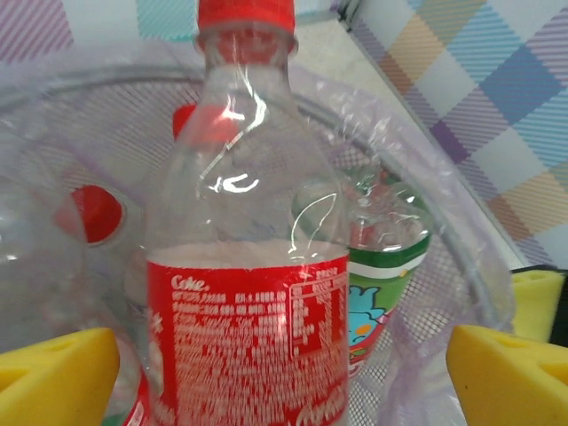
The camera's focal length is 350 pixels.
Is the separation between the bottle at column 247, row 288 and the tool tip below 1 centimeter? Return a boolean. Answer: False
